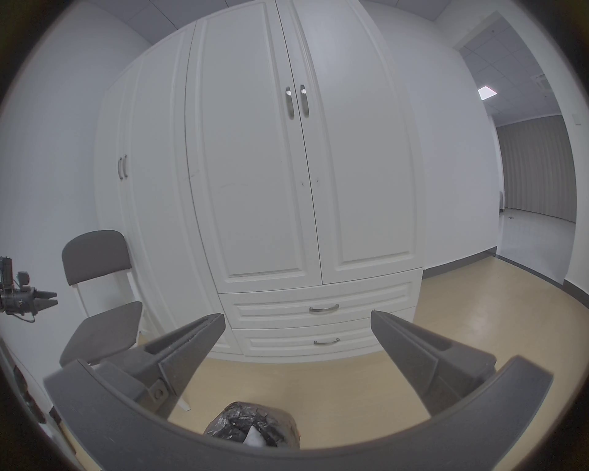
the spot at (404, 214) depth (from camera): 46.1 cm
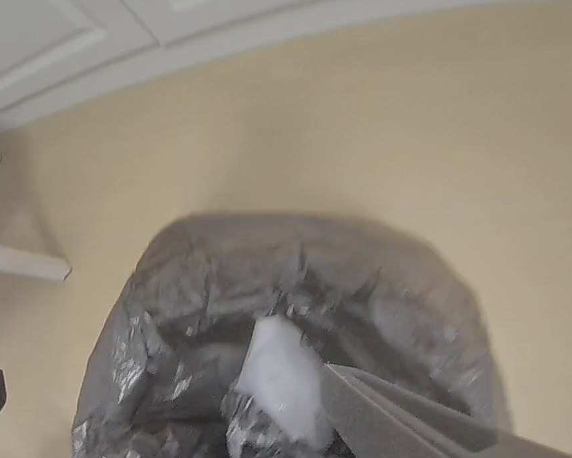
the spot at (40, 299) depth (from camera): 47.3 cm
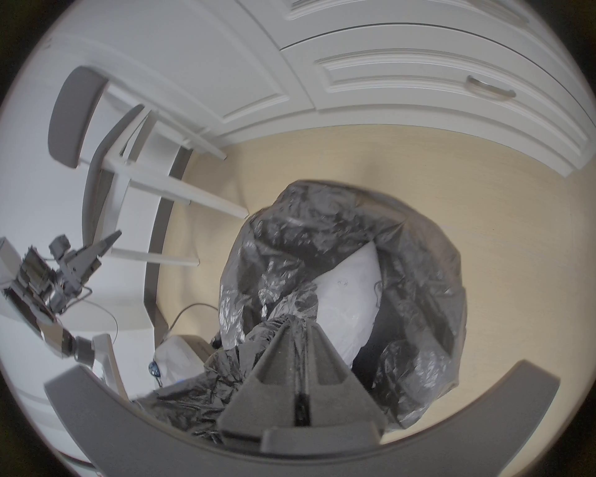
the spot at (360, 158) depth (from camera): 36.6 cm
